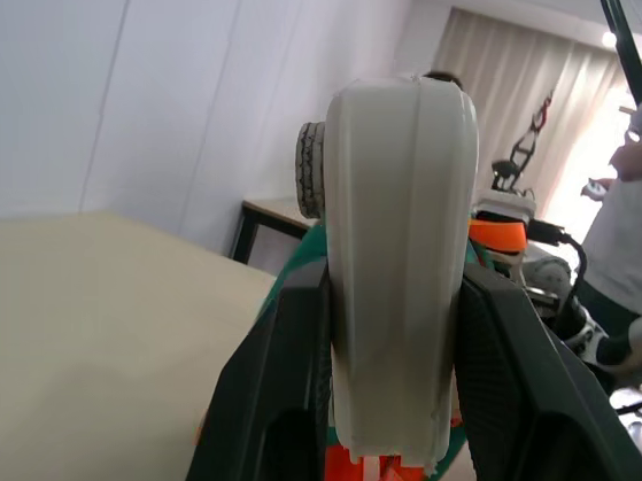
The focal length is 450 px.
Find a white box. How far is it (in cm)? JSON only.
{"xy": [396, 256], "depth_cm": 8.1}
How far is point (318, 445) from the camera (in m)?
0.067
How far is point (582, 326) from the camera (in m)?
0.445
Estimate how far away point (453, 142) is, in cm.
7.8
